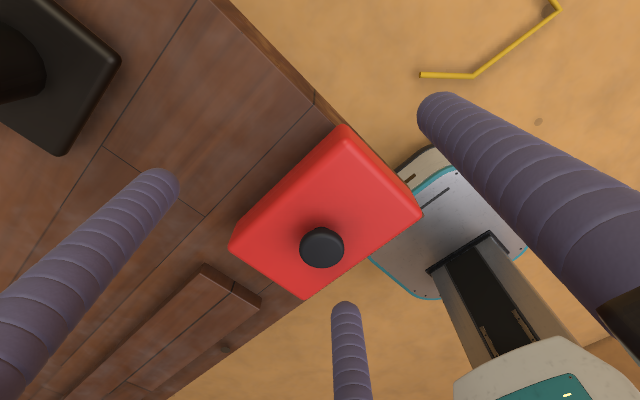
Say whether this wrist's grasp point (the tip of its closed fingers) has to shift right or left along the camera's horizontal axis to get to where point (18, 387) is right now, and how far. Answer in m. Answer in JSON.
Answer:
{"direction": "left", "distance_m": 0.056}

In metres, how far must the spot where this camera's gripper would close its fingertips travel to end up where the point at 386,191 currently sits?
0.159

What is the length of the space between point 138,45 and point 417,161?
0.927m

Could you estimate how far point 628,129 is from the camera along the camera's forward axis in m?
1.110

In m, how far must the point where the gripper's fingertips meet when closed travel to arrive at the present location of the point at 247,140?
0.201

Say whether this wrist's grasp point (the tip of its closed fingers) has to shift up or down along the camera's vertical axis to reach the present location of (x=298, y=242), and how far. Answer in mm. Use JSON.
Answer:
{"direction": "down", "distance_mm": 39}

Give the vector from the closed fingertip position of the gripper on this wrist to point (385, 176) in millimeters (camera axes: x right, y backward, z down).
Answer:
(64, -140, -27)

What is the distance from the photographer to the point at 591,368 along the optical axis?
0.495 meters

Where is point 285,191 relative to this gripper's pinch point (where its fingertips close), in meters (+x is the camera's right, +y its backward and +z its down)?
(-0.030, -0.150, -0.014)

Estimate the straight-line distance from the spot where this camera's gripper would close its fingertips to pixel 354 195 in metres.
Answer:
0.150

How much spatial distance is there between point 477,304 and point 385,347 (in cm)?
105.3

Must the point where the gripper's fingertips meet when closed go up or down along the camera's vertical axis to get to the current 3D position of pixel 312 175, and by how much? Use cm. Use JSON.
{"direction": "up", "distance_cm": 2.8}

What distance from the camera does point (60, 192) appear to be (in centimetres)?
34.7

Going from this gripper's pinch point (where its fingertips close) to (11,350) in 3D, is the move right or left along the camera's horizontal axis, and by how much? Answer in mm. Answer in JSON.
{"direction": "left", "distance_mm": 57}

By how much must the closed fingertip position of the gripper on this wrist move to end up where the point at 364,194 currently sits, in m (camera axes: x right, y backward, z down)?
(0.045, -0.145, -0.011)

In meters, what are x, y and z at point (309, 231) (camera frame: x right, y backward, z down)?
(-0.010, -0.285, 0.030)

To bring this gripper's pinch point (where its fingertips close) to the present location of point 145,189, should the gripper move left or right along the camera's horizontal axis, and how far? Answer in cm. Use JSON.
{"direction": "left", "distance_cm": 6.0}

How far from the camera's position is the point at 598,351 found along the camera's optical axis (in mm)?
1724

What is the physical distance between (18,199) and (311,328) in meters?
1.551

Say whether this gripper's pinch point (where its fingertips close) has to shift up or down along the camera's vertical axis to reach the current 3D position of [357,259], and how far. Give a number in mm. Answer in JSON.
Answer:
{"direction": "down", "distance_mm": 60}
